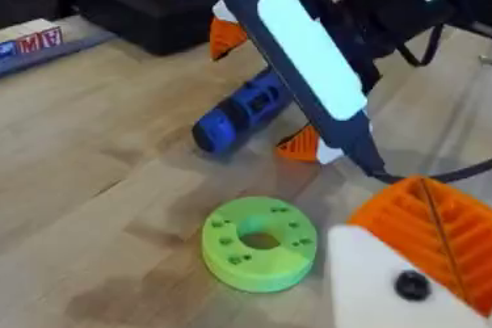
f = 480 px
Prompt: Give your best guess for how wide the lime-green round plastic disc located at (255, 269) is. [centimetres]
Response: 8.6 cm

